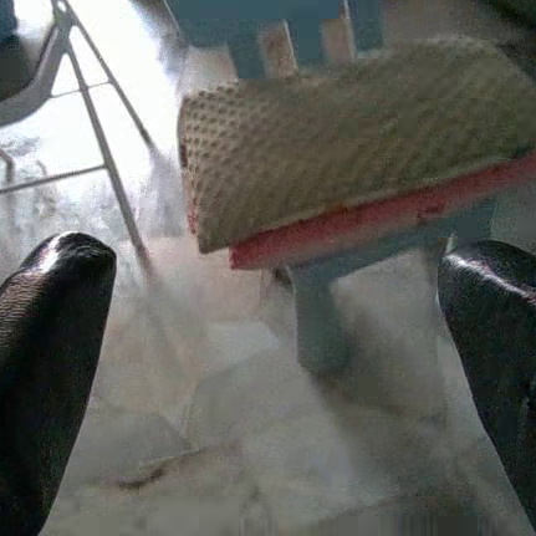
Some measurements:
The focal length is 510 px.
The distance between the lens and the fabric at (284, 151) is 57.5 centimeters.
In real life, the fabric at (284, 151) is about 41.1 centimeters long.
